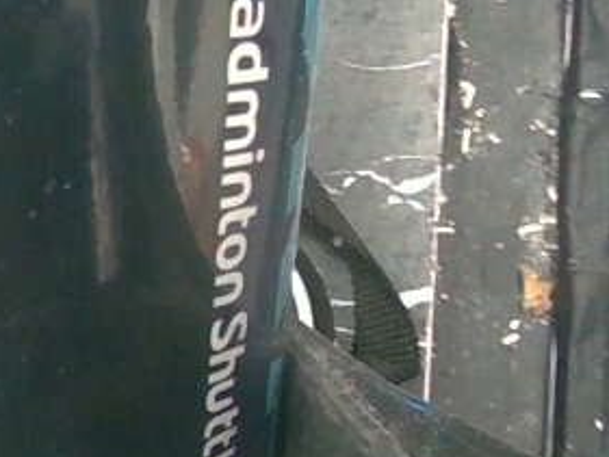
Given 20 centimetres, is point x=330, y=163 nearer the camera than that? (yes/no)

no

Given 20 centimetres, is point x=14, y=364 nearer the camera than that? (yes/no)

yes

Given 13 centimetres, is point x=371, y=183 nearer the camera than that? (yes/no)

no

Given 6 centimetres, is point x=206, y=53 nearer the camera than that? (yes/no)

no

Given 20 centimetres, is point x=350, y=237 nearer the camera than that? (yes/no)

no

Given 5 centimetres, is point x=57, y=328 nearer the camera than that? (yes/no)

no

